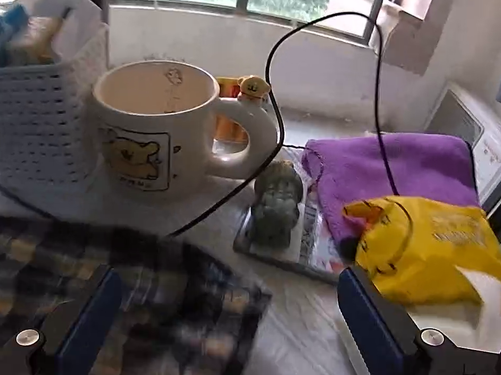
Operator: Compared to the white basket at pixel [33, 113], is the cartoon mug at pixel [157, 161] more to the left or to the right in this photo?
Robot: right
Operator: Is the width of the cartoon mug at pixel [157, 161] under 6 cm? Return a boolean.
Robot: false
